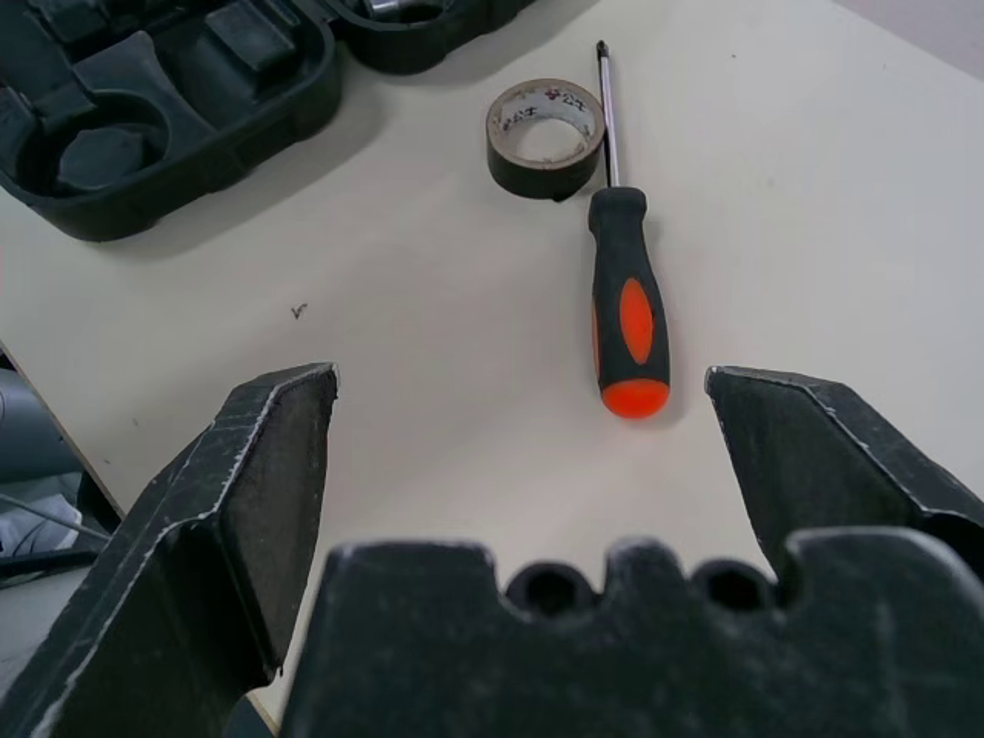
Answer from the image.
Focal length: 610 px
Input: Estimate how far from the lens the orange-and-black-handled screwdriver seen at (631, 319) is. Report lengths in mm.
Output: about 211 mm
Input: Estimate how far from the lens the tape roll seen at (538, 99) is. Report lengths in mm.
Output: about 266 mm
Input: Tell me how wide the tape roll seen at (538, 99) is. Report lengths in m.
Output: about 0.047 m
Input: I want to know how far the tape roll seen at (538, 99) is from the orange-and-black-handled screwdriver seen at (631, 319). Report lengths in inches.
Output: about 4.6 in
